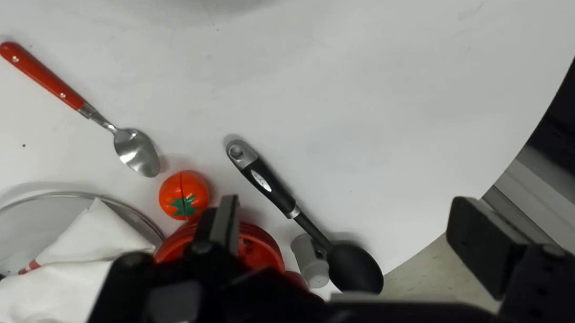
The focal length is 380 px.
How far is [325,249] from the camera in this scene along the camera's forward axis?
0.534m

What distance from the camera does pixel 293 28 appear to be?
393mm

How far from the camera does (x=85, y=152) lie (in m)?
0.423

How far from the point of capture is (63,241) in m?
0.426

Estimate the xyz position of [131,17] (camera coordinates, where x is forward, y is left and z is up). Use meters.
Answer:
(0.357, 0.147, 0.136)

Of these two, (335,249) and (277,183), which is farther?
(335,249)

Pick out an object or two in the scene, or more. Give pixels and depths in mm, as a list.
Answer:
- tomato [185,195]: 433 mm
- grey shaker [311,261]: 512 mm
- black long-handled utensil [274,190]: 467 mm

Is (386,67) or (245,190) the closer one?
(386,67)

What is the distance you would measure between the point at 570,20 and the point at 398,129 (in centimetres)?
21.7

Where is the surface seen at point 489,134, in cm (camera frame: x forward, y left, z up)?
(52.0, -26.4, 3.5)

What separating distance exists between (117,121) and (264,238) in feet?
0.698

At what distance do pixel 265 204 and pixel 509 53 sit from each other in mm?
342

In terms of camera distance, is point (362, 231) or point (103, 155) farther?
point (362, 231)

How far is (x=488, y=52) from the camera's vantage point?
1.480 feet

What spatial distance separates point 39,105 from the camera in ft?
1.263

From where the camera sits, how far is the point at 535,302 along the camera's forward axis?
0.297 feet

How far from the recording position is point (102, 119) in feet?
1.326

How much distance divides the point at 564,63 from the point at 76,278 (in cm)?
62.9
